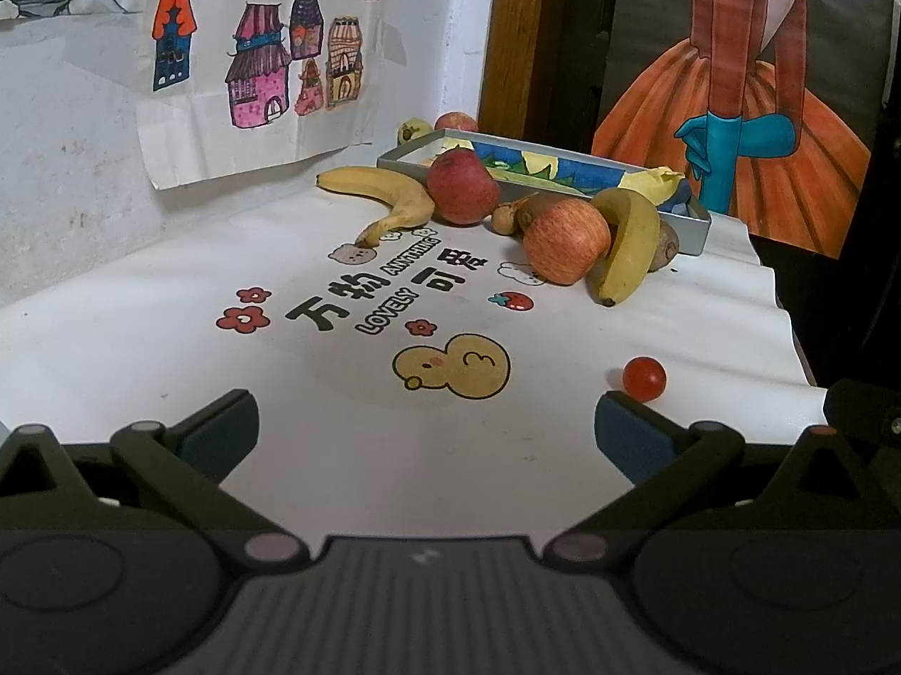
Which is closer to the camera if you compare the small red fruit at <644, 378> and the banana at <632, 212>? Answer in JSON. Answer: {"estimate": "small red fruit"}
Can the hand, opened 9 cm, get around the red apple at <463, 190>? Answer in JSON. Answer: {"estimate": true}
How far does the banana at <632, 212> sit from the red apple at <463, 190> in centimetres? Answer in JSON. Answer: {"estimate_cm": 14.6}
